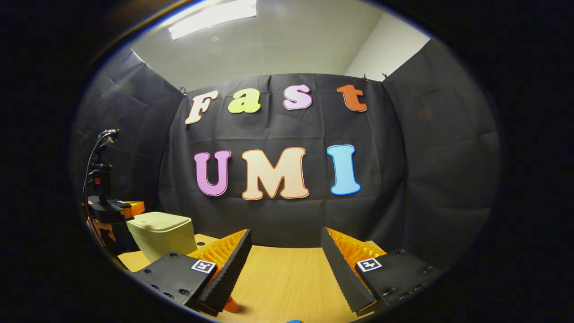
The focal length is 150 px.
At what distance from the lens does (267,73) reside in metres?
2.045

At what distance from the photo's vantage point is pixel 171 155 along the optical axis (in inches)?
33.97

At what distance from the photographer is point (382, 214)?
66.1 cm

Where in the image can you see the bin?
(162,233)

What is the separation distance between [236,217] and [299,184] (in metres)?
0.427

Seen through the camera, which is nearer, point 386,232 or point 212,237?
point 386,232

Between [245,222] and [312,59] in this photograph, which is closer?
[245,222]

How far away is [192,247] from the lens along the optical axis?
0.342 m

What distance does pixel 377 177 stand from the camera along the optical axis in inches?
27.43

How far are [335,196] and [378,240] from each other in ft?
1.495

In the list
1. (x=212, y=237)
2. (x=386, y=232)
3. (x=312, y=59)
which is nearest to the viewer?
(x=386, y=232)

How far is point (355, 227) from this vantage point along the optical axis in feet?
2.172

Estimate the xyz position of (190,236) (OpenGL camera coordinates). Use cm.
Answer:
(-33.6, -28.1, -35.7)

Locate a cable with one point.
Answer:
[89,161]

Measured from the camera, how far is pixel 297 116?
849mm

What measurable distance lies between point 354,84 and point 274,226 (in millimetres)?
1285

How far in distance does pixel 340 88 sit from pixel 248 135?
78.0 cm

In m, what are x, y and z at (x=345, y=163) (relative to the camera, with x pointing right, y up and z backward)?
(0.324, 0.008, -0.740)

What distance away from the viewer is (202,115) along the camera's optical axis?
35.57 inches
